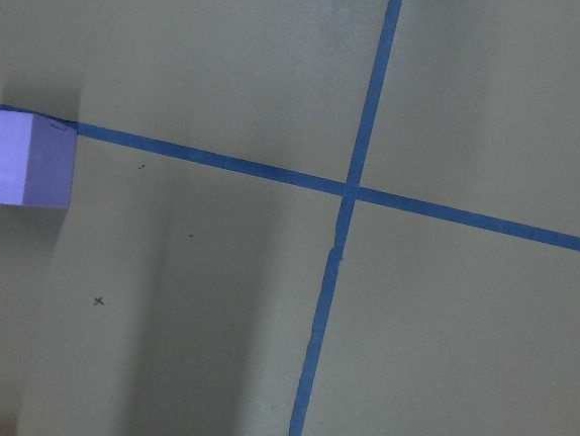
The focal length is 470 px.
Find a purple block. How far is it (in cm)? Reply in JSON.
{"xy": [20, 152], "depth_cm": 29.7}
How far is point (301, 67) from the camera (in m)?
0.357
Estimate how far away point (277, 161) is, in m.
0.354
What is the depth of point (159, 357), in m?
0.349
